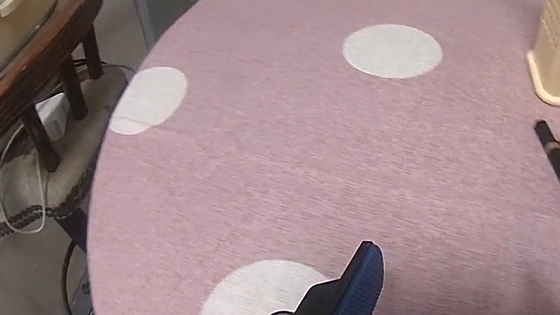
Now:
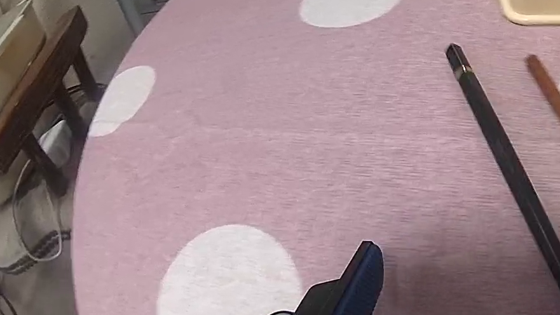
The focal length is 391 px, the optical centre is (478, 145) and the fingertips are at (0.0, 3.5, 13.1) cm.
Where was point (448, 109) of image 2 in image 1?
[489, 179]
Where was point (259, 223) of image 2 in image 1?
[314, 263]
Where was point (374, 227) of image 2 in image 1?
[428, 280]
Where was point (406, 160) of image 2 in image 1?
[453, 222]
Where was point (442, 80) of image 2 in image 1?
[484, 150]
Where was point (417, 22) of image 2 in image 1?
[459, 87]
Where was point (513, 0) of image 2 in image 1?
[545, 80]
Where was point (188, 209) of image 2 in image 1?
[234, 237]
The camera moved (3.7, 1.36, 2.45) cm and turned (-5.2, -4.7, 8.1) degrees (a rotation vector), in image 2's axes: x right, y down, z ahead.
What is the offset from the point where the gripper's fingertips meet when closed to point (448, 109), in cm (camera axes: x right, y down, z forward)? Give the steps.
Same point in image 1: (489, 179)
Lens distortion: small
Corrected for the turn = (489, 179) rotated by (5.2, 4.7, -8.1) degrees = (523, 139)
Parallax in x = 523 - 448 = 75 px
Pixels from centre = 523 - 478 = 45 px
Depth = (focal length * move right - pixels from centre * move ahead) / parallax = (391 * 3.7 - 45 * 2.45) / 75 = (1446.7 - 110.25) / 75 = 1336.45 / 75 = 17.8 cm
Right of the camera = (x - centre x) * depth / focal length = (448 - 478) * 17.8 / 391 = -1.4 cm
Down from the camera = (y - centre y) * depth / focal length = (109 - 145) * 17.8 / 391 = -1.6 cm
From the fingertips = (right, down, depth) - fingertips = (-1.4, -1.6, 17.8) - (0.0, 3.5, 13.1) = (-1.4, -5.1, 4.7) cm
Between the fingers? no
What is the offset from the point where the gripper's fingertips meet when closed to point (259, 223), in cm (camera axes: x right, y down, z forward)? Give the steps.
Same point in image 1: (314, 263)
Lens distortion: too large to triangulate
Estimated depth ~ 13.7 cm
Right of the camera ~ -8.8 cm
Down from the camera ~ 3.1 cm
From the fingertips = (right, down, depth) - fingertips = (-8.8, 3.1, 13.7) - (0.0, 3.5, 13.1) = (-8.8, -0.4, 0.6) cm
Between the fingers? no
